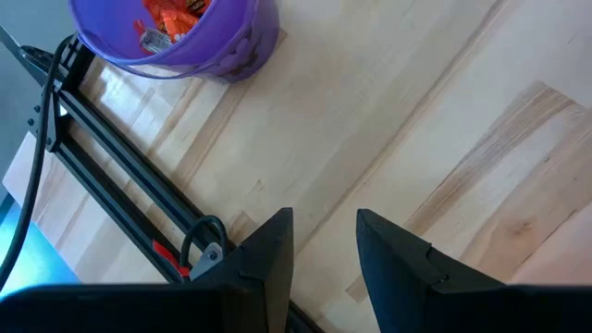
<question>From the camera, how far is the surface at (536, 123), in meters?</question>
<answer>Close to 0.229 meters.</answer>
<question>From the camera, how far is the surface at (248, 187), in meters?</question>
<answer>Close to 0.307 meters.</answer>
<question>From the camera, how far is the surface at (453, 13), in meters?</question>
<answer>Close to 0.247 meters.</answer>
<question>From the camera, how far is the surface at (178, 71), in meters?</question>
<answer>Close to 0.231 meters.</answer>
